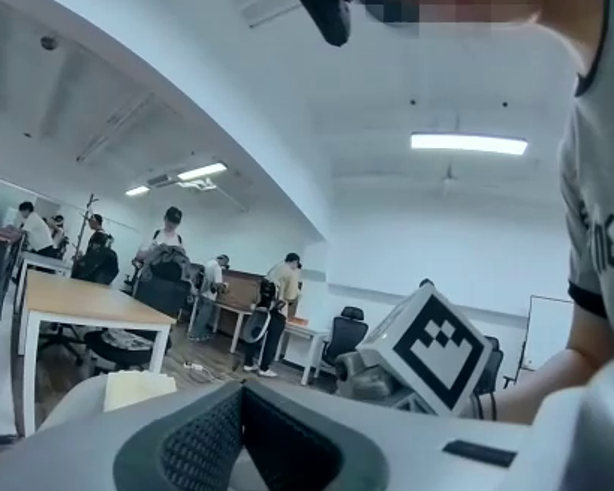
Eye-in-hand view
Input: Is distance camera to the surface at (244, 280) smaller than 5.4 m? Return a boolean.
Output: True
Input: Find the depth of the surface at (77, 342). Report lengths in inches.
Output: Around 45.3 in.
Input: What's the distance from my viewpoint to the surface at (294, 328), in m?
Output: I'd say 2.941 m.
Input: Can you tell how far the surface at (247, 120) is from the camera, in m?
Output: Estimated at 1.705 m.
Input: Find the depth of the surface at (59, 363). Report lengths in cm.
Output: The surface at (59, 363) sits about 89.4 cm away.
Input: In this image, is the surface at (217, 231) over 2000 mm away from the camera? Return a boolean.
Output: True
